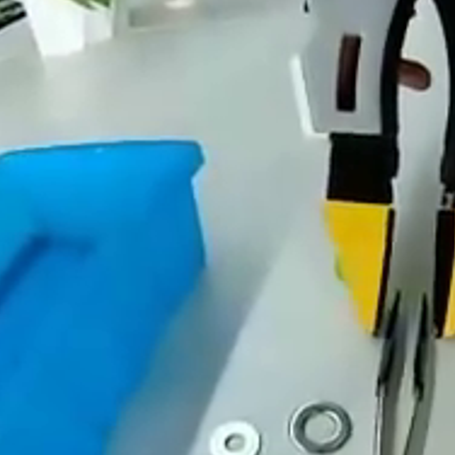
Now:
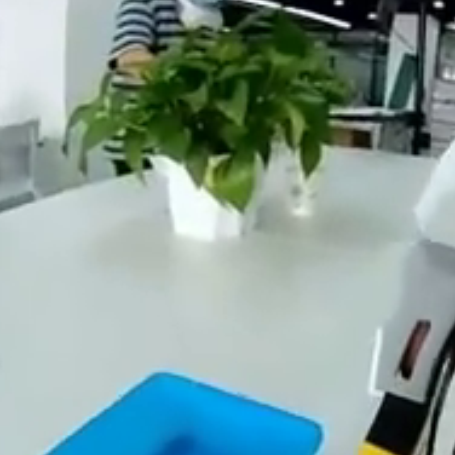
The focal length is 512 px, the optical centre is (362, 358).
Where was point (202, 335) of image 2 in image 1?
[70, 128]
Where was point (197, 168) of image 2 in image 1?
out of view
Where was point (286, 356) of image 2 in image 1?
[169, 120]
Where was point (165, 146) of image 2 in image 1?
out of view
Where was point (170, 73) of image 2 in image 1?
out of view
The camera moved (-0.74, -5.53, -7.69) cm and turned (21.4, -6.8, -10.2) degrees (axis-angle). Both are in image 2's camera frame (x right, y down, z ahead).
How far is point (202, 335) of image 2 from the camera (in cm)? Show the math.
Same point in image 1: (70, 128)
Lens distortion: too large to triangulate
Depth by eye ~ 46.7 cm
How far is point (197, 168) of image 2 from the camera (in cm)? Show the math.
Same point in image 1: out of view, so can't triangulate
Depth by eye ~ 58.9 cm
